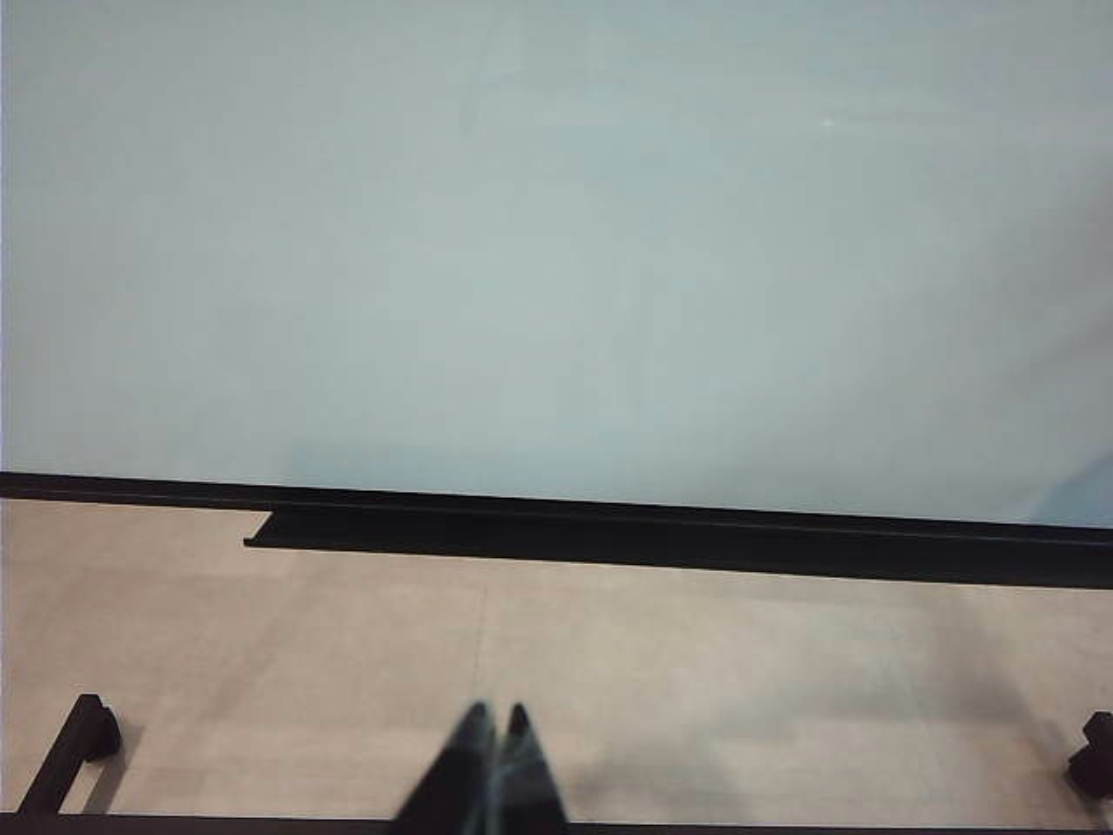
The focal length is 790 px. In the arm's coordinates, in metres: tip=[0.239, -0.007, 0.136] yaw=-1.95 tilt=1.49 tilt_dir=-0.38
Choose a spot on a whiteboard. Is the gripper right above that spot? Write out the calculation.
Whiteboard: pixel (559, 242)
Going straight down, the gripper lands: below the image
Offset right in the image ≈ 0.000 m
Offset up in the image ≈ 0.426 m
Image right, in the arm's axes = (cos(yaw), sin(yaw)) = (cos(-1.95), sin(-1.95)) = (-0.370, -0.929)
Image up, in the arm's axes = (-sin(yaw), cos(yaw)) = (0.929, -0.370)
Move = offset right × image right + offset up × image up = 0.000 × (-0.370, -0.929) + 0.426 × (0.929, -0.370) = (0.396, -0.158) m
Goal = tip + move = (0.239, -0.007) + (0.396, -0.158) = (0.635, -0.165) m
Distance to move = √(0.396² + (-0.158)²) = 0.426 m
Lined up (within 0.02 m)? 0.426 ≥ 0.02, so no
